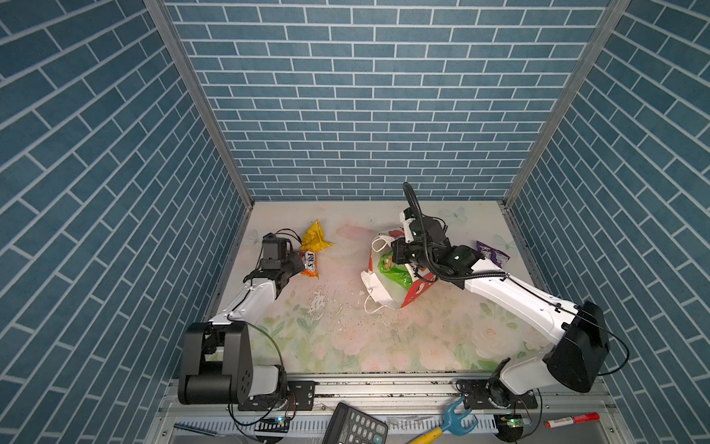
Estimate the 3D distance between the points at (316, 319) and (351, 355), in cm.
16.4
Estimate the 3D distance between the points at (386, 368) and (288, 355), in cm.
29.8
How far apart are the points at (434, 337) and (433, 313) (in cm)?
8.1
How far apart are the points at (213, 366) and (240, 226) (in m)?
0.878
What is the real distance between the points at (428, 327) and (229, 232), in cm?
86.8
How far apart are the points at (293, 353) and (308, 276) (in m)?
0.243
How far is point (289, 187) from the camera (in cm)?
123.9
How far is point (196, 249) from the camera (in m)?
0.899
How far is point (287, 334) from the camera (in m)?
0.866
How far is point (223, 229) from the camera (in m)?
1.084
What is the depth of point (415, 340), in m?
0.855
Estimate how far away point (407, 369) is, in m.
0.804
